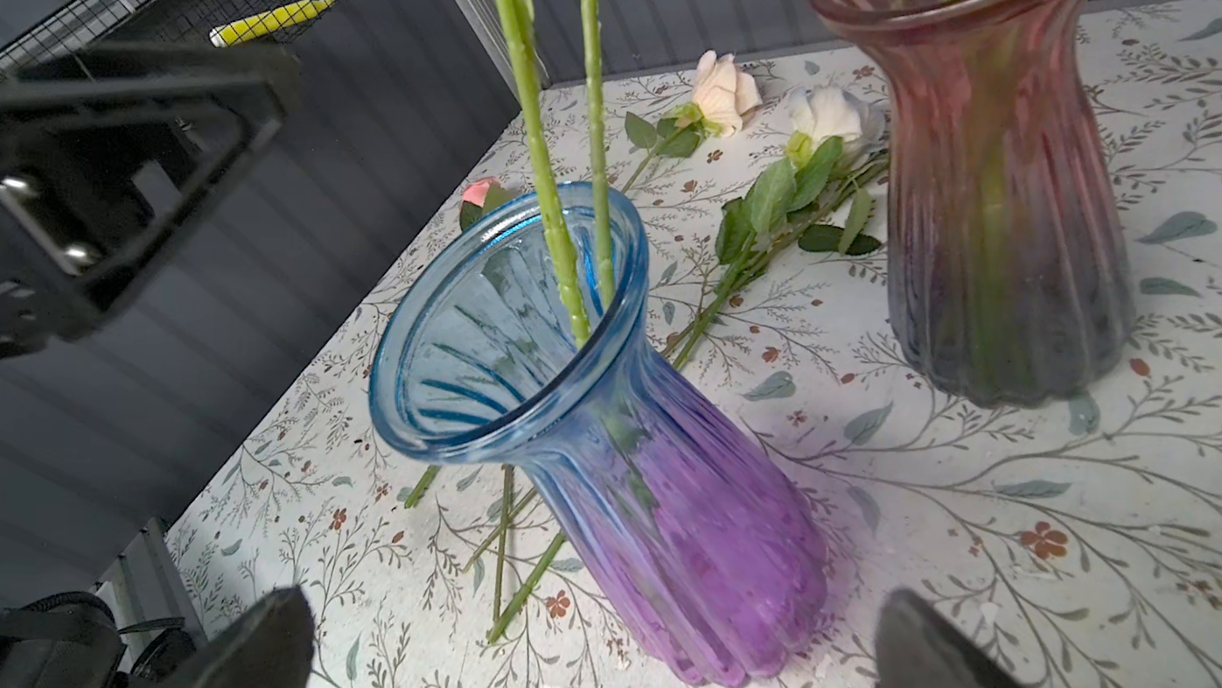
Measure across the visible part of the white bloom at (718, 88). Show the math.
Physical span ≈ 6.5 cm
Endpoints: (698, 67), (745, 117)
Span in the image = √((745 - 698)² + (117 - 67)²) = 69 px
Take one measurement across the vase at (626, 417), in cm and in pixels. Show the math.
Physical span ≈ 21.4 cm
Endpoints: (433, 262), (824, 575)
Span in the image = √((824 - 433)² + (575 - 262)²) = 501 px
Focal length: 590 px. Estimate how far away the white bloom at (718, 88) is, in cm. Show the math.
Depth = focal length × physical span / span in the image = 590 × 6.5 / 69 = 55.6 cm
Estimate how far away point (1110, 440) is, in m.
0.271
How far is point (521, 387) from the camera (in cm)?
22.0
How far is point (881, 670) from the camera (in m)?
0.095
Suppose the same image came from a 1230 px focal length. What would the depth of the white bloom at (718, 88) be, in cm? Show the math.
Depth = focal length × physical span / span in the image = 1230 × 6.5 / 69 = 115.9 cm
